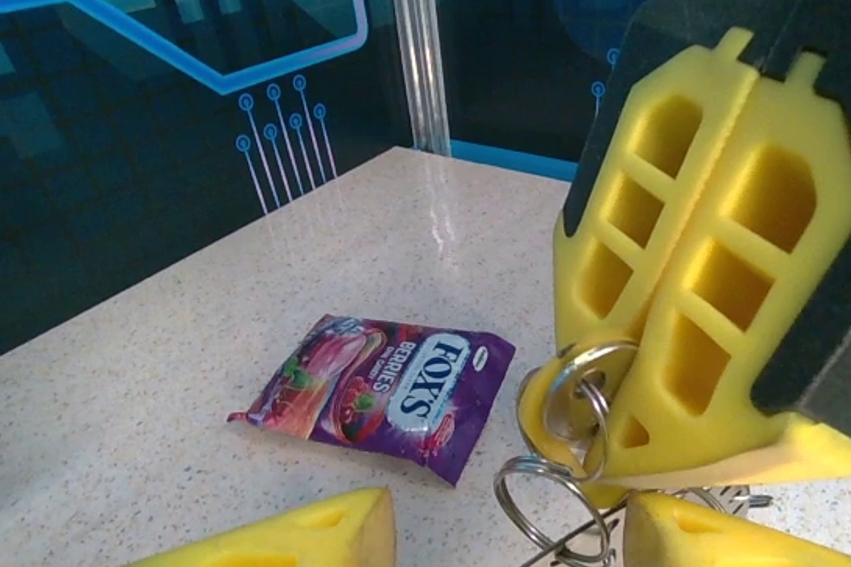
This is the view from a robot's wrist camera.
The straight-line distance between the gripper tips and the candy packet located at <383, 392> is 31.9 centimeters.
